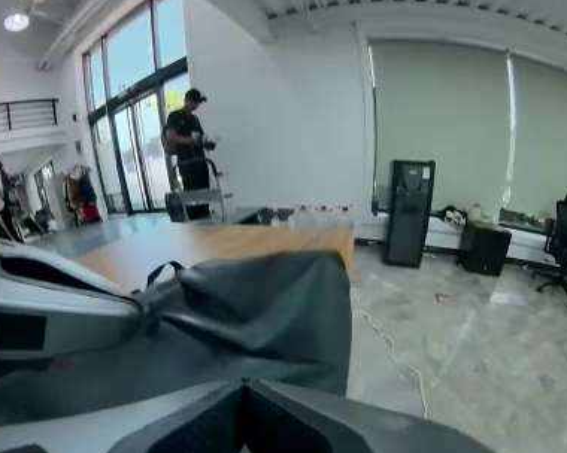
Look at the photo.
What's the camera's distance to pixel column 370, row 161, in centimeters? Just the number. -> 277.4
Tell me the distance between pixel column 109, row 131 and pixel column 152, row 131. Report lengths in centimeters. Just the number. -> 147.4
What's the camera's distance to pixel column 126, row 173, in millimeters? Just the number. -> 4532
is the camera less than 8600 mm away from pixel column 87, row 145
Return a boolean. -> true
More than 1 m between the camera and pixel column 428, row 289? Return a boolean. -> true
